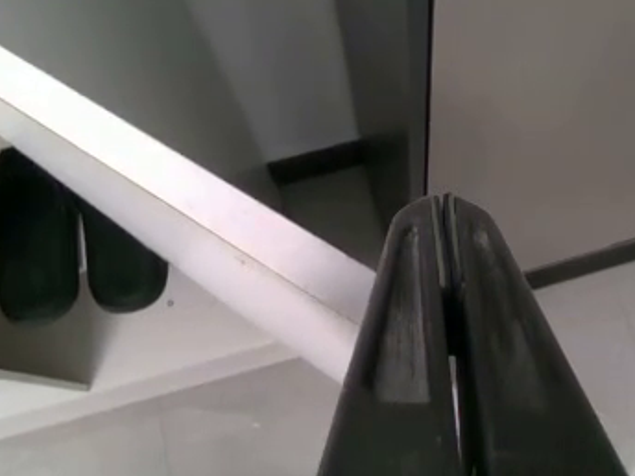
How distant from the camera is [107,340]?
897 mm

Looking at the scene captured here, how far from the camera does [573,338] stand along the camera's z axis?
0.943 meters

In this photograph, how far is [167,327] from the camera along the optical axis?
892 mm

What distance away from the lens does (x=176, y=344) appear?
0.887 m

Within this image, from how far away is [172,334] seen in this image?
0.889 m

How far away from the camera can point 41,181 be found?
0.645m

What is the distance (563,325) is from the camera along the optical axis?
0.947 meters

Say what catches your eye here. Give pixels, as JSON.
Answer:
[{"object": "open door", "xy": [89, 150]}]
